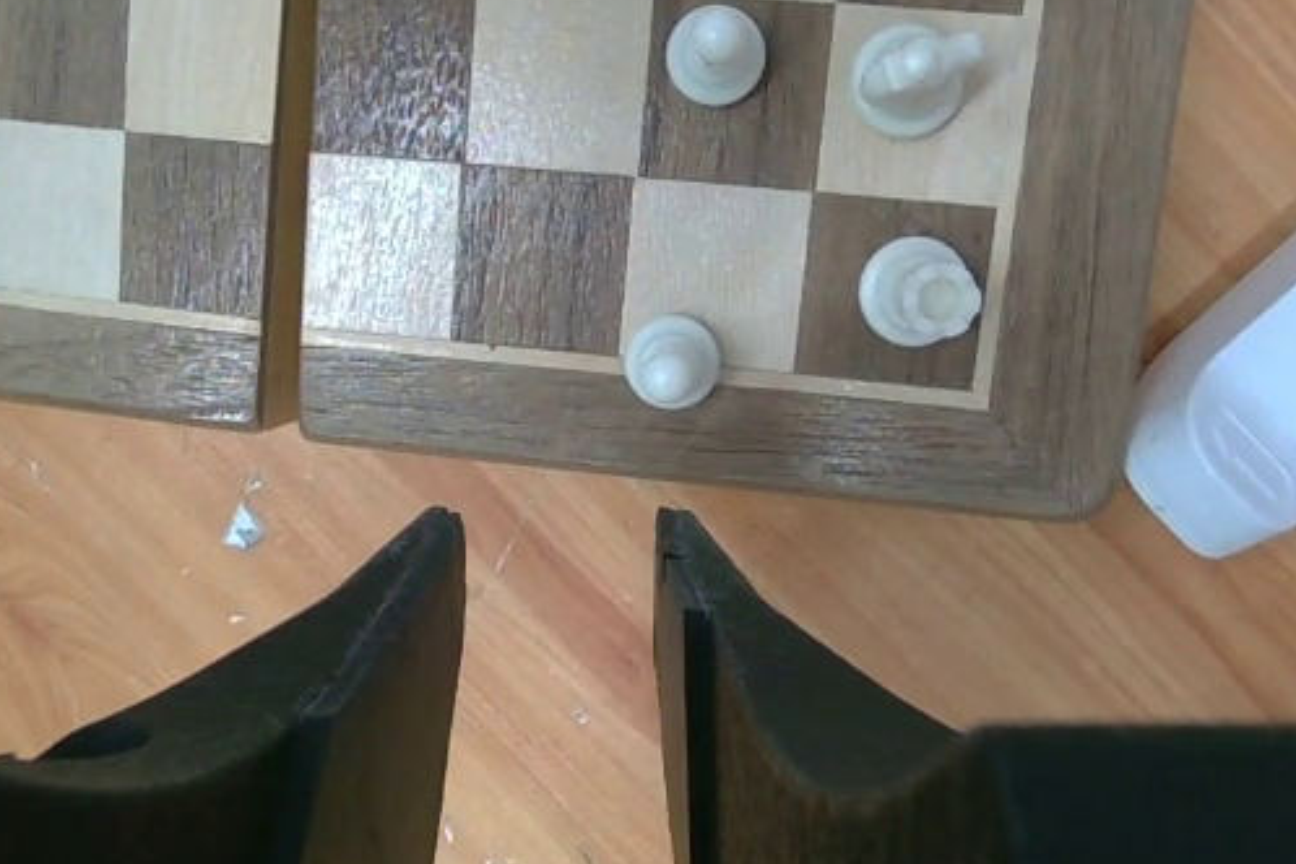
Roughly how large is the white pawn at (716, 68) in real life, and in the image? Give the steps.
Physical size ≈ 1.5 cm
Opposite edges: (716, 6), (716, 105)
Apparent size = 105 - 6 = 99 px
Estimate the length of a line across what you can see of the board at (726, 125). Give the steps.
Physical size ≈ 14.2 cm
Opposite edges: (314, 107), (1167, 145)
Apparent size = sqrt((1167 - 314)^2 + (145 - 107)^2) = 854 px
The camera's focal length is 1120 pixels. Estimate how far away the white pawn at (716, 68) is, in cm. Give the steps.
Distance from the camera = focal length * physical size / apparent size = 1120 * 1.5 / 99 = 17.0 cm
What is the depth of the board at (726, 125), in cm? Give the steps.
Distance from the camera = focal length * physical size / apparent size = 1120 * 14.2 / 854 = 18.6 cm
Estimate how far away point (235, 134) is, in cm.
19.7
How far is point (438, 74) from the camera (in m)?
0.191
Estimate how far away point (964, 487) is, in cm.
19.2
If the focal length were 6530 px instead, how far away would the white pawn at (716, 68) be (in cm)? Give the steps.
Distance from the camera = focal length * physical size / apparent size = 6530 * 1.5 / 99 = 98.9 cm
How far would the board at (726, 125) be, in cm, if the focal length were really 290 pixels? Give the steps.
Distance from the camera = focal length * physical size / apparent size = 290 * 14.2 / 854 = 4.8 cm
